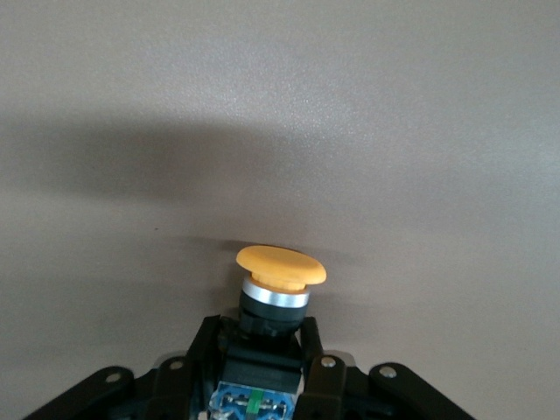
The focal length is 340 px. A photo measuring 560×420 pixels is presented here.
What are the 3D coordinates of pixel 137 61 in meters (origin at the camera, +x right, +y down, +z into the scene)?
(-0.055, -0.058, 0.129)

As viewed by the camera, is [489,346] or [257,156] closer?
[257,156]

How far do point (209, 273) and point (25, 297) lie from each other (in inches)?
3.02

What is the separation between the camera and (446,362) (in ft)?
0.602

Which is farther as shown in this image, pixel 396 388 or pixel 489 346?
pixel 489 346

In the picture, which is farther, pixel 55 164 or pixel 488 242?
pixel 488 242

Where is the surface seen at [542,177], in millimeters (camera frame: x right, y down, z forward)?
(131, -17, 168)

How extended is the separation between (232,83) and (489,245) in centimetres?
14.8

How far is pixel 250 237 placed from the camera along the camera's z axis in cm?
15.1

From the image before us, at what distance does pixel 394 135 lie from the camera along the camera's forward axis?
0.496 ft

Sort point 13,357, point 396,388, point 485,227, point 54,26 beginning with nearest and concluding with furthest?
1. point 396,388
2. point 54,26
3. point 13,357
4. point 485,227

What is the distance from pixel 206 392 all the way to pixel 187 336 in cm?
3.4

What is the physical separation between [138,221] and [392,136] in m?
0.117

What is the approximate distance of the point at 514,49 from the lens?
5.96 inches

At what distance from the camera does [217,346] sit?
5.77 inches

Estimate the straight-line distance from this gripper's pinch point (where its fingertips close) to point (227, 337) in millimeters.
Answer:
29

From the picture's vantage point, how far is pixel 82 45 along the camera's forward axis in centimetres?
12.5

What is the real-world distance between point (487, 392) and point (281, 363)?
139 millimetres

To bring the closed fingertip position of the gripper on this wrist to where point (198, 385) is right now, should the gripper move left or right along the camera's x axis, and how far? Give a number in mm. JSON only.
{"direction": "left", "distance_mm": 19}

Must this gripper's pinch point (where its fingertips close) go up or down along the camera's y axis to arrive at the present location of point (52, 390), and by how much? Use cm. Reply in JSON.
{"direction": "down", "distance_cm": 2.1}

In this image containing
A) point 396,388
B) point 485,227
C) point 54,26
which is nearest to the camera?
point 396,388

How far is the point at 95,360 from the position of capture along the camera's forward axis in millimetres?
152

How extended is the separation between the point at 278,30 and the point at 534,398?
0.806ft

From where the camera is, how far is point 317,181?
150mm

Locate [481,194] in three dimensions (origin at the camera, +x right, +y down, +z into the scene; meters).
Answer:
(0.098, -0.008, 0.165)

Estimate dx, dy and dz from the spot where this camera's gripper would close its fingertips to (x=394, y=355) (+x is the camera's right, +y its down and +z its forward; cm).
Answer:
(7.0, 1.6, 1.3)

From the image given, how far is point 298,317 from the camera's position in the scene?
0.142 m
